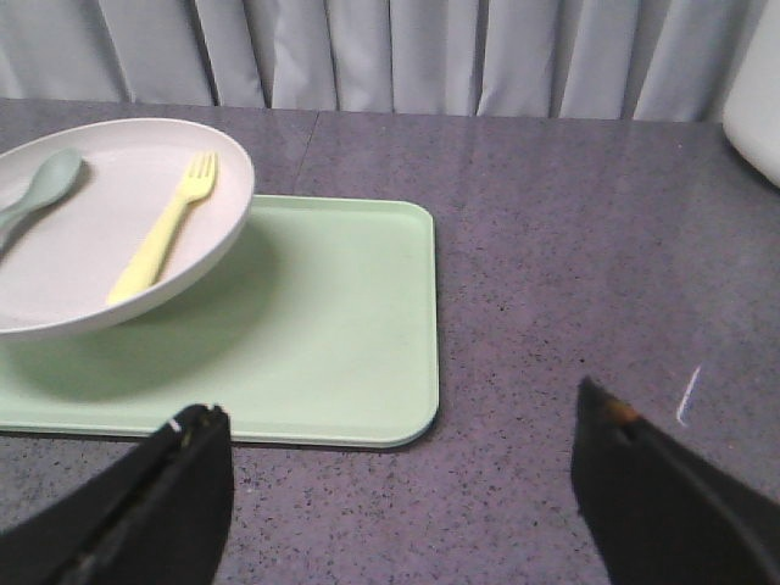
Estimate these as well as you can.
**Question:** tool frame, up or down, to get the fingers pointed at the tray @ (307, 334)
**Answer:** Down

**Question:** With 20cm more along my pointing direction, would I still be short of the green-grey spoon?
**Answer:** Yes

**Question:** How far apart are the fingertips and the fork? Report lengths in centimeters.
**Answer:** 39.1cm

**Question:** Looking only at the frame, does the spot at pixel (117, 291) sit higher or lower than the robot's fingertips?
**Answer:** Higher

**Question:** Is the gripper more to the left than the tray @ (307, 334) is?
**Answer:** No

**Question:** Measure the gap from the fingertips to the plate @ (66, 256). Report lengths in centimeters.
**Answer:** 40.8cm

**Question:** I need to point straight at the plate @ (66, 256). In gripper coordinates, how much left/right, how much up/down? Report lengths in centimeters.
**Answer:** Left 24.0cm, down 7.0cm

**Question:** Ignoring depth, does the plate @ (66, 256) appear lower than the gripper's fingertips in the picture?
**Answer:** No

